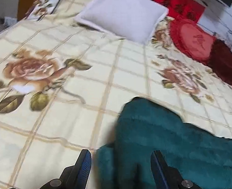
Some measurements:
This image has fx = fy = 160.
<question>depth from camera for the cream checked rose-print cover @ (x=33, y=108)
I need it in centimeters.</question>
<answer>26.7 cm.</answer>
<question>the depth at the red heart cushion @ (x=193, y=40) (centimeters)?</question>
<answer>The depth is 103.6 cm.</answer>
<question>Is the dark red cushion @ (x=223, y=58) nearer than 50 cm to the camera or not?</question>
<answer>No.</answer>
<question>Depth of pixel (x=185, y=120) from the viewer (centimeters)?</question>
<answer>37.8 cm or so.</answer>
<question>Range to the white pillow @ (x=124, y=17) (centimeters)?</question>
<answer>Around 73.9 cm.</answer>
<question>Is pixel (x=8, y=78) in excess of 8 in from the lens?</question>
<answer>Yes.</answer>
